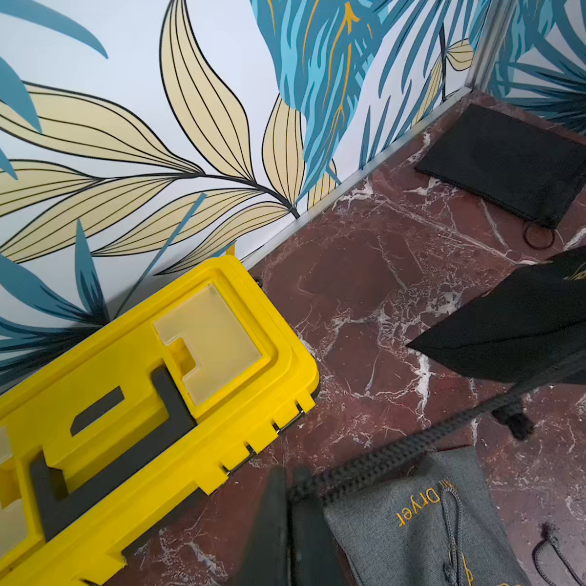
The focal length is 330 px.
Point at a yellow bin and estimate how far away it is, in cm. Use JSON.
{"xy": [23, 501], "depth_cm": 25.3}
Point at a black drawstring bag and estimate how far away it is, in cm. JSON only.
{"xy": [505, 159], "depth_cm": 58.7}
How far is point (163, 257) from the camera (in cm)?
46.2
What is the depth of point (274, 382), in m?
0.278
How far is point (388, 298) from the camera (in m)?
0.501
